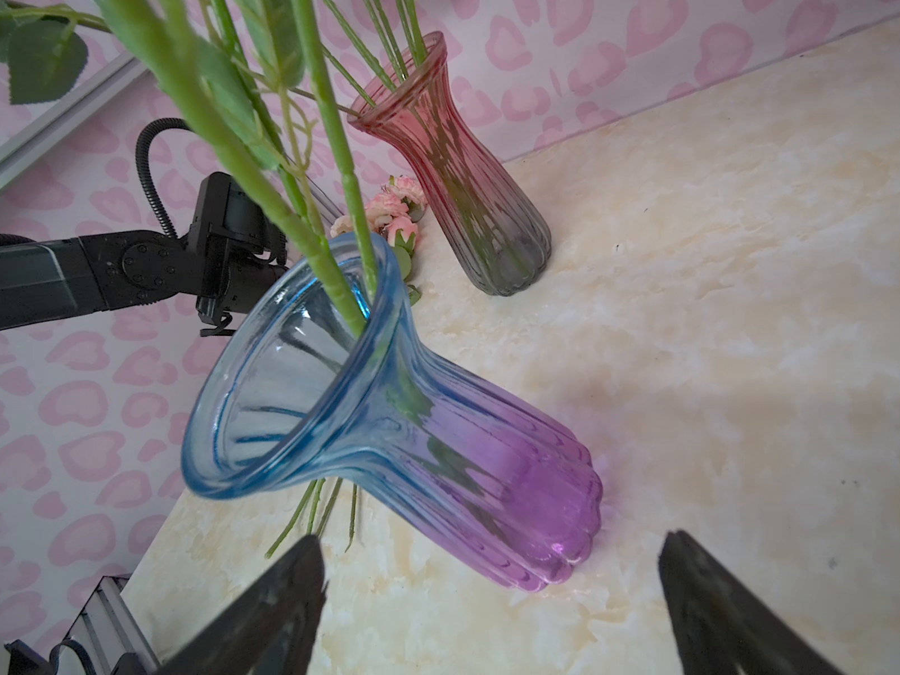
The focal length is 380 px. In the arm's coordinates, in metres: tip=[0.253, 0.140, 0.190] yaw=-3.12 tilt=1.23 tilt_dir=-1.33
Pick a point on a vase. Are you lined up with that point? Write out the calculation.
Vase: at (466, 462)
Spot straight below the gripper: (657, 619)
Offset right in the image ≈ -0.038 m
Offset up in the image ≈ 0.046 m
Image right, in the arm's axes = (cos(yaw), sin(yaw)) = (cos(-3.12), sin(-3.12)) = (-1.000, -0.022)
Image up, in the arm's axes = (-sin(yaw), cos(yaw)) = (0.022, -1.000)
Move = offset right × image right + offset up × image up = -0.038 × (-1.000, -0.022) + 0.046 × (0.022, -1.000) = (0.039, -0.045) m
New position = tip + move = (0.253, 0.140) + (0.039, -0.045) = (0.292, 0.095) m
Distance to move = √(0.039² + (-0.045)²) = 0.060 m
Lined up (within 0.02 m)? 0.060 ≥ 0.02, so no
